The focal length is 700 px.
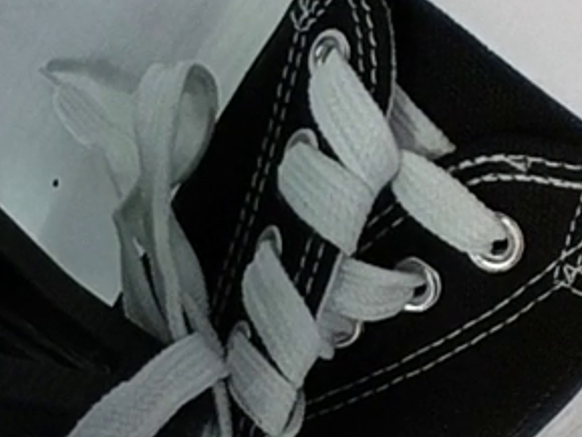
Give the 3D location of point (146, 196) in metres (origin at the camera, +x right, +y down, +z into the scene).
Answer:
(-0.027, -0.004, 0.129)

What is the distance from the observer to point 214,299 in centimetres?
12.7

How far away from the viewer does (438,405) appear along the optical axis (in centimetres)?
11.3

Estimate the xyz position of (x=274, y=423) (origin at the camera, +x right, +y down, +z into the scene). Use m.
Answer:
(-0.002, 0.034, 0.111)

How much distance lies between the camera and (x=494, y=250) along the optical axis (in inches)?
4.12

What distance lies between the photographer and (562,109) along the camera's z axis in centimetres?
9.6

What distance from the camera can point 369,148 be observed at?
0.335 feet

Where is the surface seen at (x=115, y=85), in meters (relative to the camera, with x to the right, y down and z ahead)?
(-0.047, -0.036, 0.181)

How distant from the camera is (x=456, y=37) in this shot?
0.102 meters

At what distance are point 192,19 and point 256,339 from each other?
0.097 m

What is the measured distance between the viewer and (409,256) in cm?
11.1

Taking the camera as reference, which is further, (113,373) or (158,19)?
(158,19)

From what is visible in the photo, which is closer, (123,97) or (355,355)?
(355,355)

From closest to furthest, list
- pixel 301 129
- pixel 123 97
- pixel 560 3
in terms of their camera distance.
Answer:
pixel 560 3
pixel 301 129
pixel 123 97

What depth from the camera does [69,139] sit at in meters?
0.197

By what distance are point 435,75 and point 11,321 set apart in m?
0.085

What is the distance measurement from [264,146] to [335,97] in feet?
0.073

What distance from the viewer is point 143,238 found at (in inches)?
5.08

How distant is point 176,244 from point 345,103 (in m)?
0.042

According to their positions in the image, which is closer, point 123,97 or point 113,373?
point 113,373

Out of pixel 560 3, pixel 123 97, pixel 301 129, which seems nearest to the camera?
pixel 560 3

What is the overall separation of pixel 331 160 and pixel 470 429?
0.051 meters

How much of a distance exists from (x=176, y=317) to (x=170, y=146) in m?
0.032
